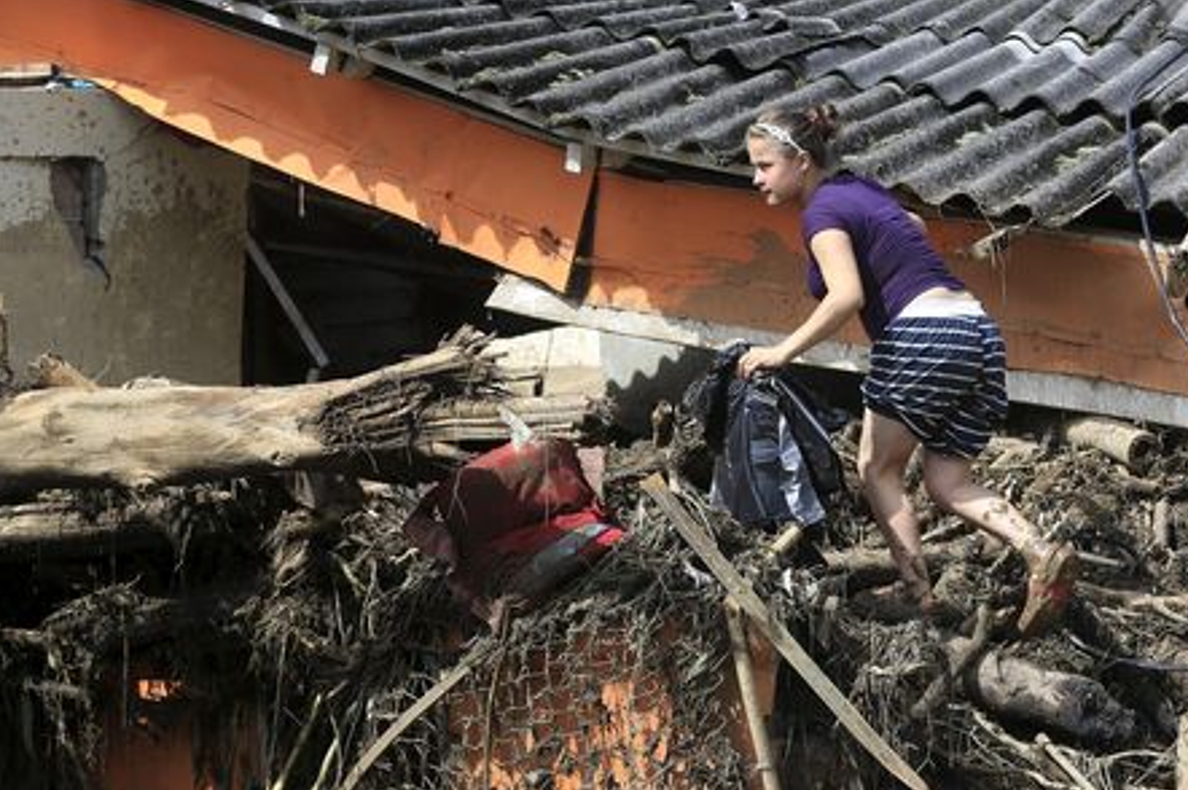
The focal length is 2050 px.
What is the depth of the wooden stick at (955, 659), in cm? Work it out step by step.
Opposite edges: (992, 609), (919, 720)
Physical size ≈ 38.2 cm
Apparent size = √((992 − 919)² + (720 − 609)²) = 133 px
Distance = focal length × physical size ÷ apparent size = 2050 × 38.2 ÷ 133 = 588.8 cm
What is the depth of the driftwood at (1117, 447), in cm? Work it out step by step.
Opposite edges: (1067, 421), (1156, 457)
Physical size ≈ 33.3 cm
Apparent size = √((1156 − 1067)² + (457 − 421)²) = 96 px
Distance = focal length × physical size ÷ apparent size = 2050 × 33.3 ÷ 96 = 711.1 cm
